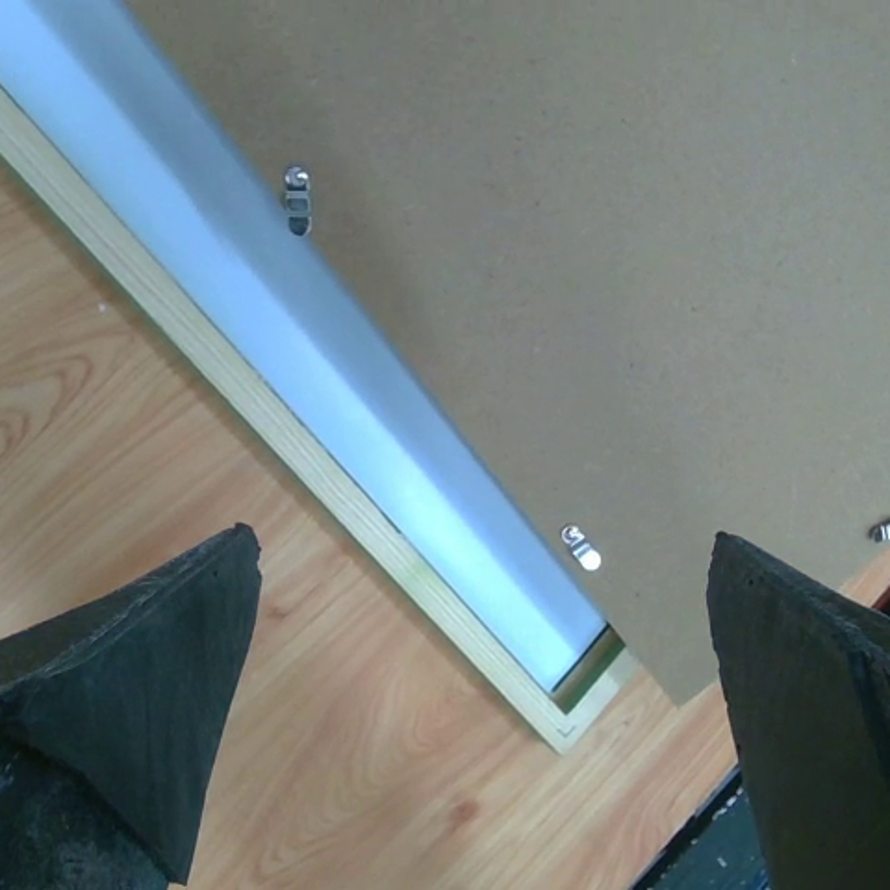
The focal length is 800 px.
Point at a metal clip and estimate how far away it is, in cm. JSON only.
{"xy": [295, 203], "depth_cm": 27.6}
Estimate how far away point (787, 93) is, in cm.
30.1
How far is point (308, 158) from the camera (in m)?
0.274
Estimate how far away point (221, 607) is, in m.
0.127
